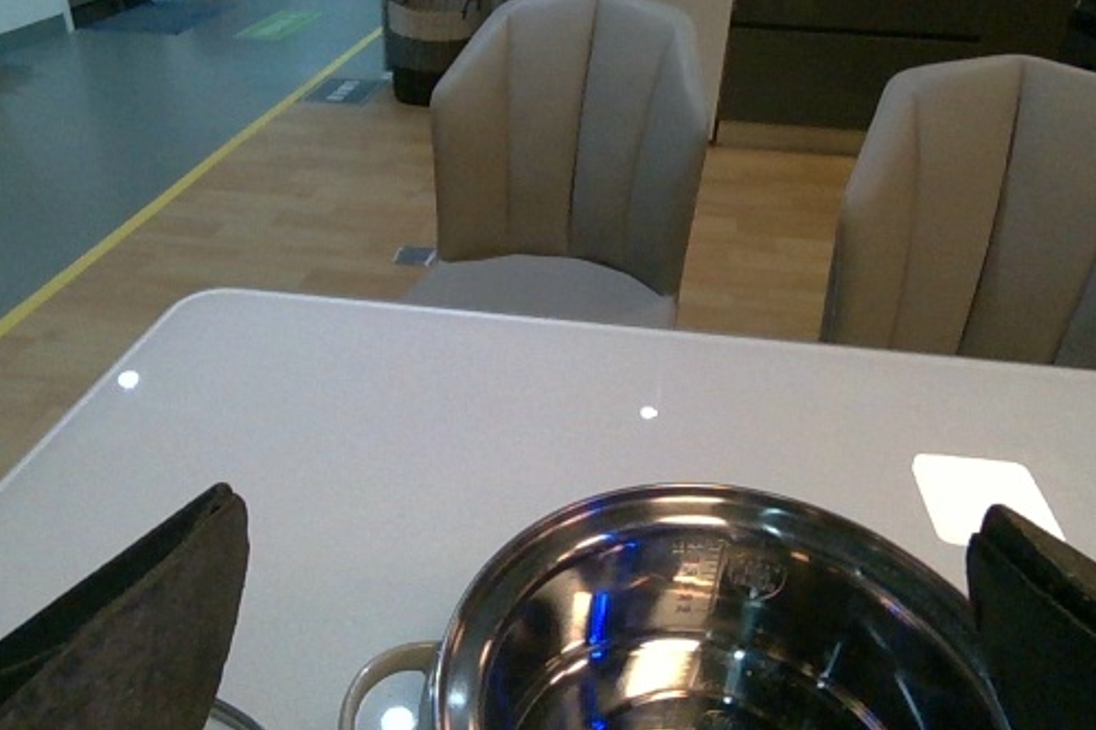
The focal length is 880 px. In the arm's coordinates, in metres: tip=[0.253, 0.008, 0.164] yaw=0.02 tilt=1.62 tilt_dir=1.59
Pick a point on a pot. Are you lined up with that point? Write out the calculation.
Pot: pixel (746, 700)
Where the gripper would land if lowered straight down: below the picture
Error right in the picture ≈ 0.111 m
Error up in the picture ≈ 0.222 m
Picture right, in the arm's axes = (cos(yaw), sin(yaw)) = (cos(0.02), sin(0.02)) = (1.000, 0.020)
Picture up, in the arm's axes = (-sin(yaw), cos(yaw)) = (-0.020, 1.000)
Move = error right × picture right + error up × picture up = 0.111 × (1.000, 0.020) + 0.222 × (-0.020, 1.000) = (0.107, 0.224) m
Target = tip + move = (0.253, 0.008) + (0.107, 0.224) = (0.360, 0.232) m
Distance to move = √(0.107² + 0.224²) = 0.248 m
Lined up (within 0.02 m)? 0.248 ≥ 0.02, so no
